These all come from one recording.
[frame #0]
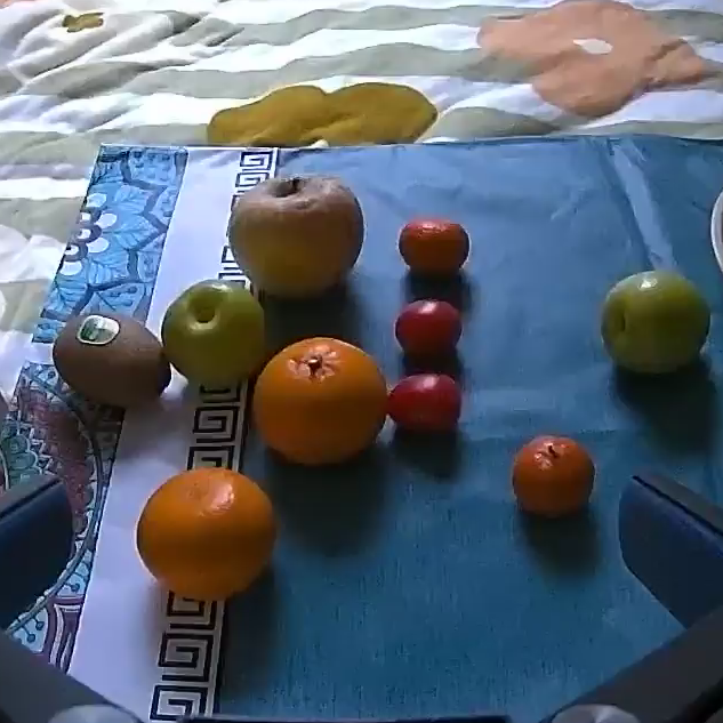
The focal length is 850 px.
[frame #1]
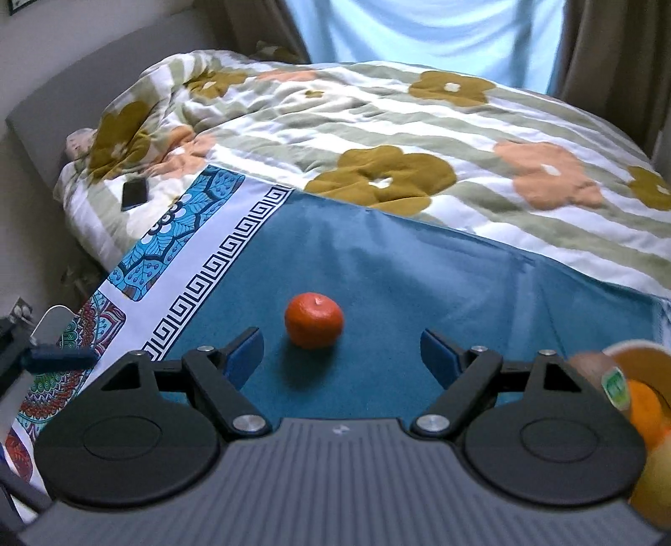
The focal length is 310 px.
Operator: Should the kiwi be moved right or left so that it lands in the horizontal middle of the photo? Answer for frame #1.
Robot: left
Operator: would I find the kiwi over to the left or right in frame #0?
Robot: left
